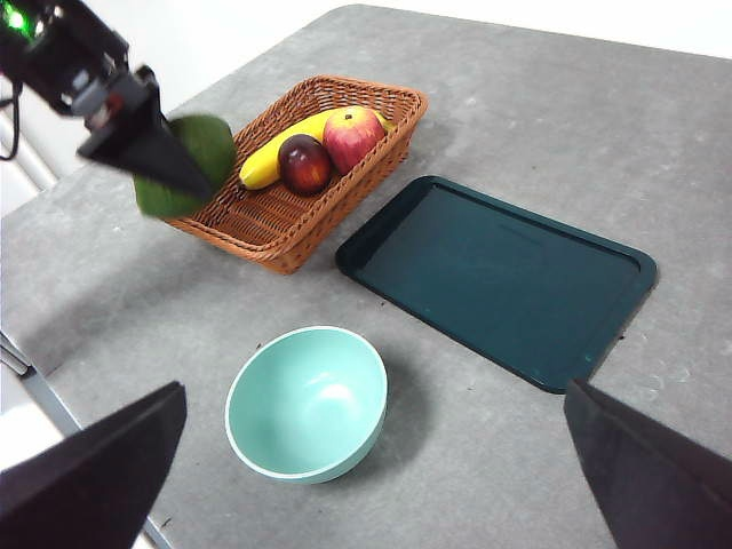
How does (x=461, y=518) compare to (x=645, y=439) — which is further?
(x=461, y=518)

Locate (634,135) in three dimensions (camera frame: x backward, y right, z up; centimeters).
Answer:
(-57.3, 28.6, 15.2)

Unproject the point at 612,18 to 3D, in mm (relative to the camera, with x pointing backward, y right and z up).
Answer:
(-701, 321, 344)

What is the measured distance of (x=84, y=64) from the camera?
353mm

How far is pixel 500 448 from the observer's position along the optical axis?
376mm

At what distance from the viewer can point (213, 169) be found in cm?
44.6

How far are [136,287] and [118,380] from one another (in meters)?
0.119

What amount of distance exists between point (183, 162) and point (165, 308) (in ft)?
0.664

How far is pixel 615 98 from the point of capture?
0.623 m

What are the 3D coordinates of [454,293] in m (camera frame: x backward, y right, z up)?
(-0.473, 0.073, -0.019)

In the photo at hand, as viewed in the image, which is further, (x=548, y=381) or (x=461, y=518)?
(x=548, y=381)

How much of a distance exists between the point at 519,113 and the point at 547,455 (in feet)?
1.416

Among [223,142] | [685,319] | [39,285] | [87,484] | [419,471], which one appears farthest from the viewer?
[39,285]

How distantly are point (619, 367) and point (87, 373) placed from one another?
47.7 centimetres

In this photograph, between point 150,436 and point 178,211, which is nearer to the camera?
point 150,436

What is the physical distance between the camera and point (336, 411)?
415 mm

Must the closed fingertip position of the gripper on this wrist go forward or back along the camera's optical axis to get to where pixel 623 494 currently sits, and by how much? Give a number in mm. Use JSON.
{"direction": "back", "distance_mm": 25}

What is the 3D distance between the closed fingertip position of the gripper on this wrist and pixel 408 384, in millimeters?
311

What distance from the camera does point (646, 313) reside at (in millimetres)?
425

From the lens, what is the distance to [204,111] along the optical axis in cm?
81.1

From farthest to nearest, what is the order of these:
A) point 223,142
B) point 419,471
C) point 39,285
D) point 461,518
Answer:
point 39,285, point 223,142, point 419,471, point 461,518

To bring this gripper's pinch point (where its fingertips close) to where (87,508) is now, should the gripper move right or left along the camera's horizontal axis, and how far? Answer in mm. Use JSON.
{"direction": "left", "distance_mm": 50}

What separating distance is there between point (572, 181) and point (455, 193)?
0.398 ft

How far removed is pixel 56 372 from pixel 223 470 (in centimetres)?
22.5

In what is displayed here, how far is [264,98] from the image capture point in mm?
801

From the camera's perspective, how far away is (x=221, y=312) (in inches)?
20.48

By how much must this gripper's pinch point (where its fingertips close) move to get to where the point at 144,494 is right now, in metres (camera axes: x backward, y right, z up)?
(0.018, -0.048, -0.015)
